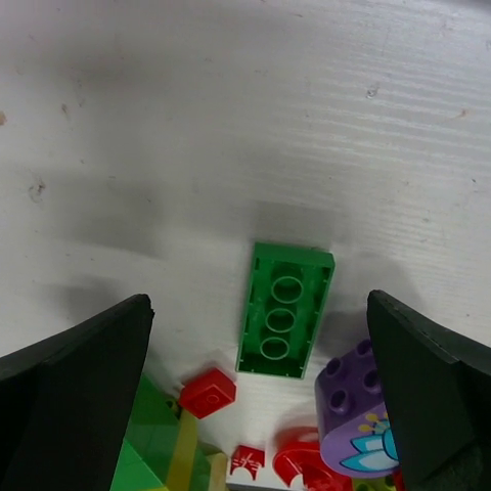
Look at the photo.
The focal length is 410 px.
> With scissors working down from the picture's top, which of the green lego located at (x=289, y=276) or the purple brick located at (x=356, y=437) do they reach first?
the green lego
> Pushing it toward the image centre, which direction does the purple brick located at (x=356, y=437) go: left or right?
left
